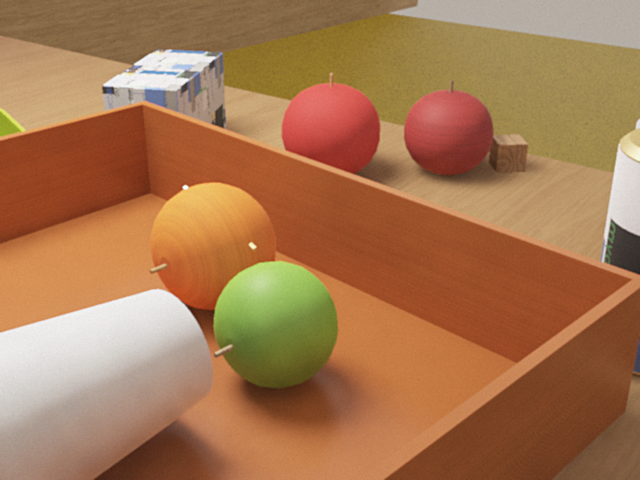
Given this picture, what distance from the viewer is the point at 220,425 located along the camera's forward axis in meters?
0.41

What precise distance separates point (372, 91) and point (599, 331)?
11.849ft

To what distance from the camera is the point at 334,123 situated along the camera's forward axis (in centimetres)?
66.3

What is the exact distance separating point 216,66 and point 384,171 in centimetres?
18.1

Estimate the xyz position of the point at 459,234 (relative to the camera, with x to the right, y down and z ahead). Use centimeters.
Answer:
(7.5, -0.3, 46.3)

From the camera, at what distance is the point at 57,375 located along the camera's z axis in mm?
333

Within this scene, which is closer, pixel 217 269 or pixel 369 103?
pixel 217 269

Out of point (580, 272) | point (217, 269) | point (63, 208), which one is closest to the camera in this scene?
point (580, 272)

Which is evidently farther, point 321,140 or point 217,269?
point 321,140

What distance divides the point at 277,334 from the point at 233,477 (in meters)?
0.07

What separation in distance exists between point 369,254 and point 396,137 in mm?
304

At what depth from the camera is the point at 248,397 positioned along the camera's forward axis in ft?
1.43

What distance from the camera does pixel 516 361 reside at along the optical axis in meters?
0.46

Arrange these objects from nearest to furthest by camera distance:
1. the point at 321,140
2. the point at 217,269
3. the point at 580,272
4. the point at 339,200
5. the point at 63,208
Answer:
1. the point at 580,272
2. the point at 217,269
3. the point at 339,200
4. the point at 63,208
5. the point at 321,140

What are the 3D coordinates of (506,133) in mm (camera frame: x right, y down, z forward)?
(733, -419, 3387)

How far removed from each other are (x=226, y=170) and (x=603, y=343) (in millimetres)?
301

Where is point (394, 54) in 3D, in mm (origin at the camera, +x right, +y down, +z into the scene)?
(391, -975, 4527)

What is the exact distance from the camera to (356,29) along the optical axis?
5067 millimetres

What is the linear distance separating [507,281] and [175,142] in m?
0.28

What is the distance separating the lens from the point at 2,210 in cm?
58.7

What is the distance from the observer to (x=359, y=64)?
4.34 meters

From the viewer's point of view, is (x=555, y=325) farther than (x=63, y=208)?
No

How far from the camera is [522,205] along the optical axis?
0.66m
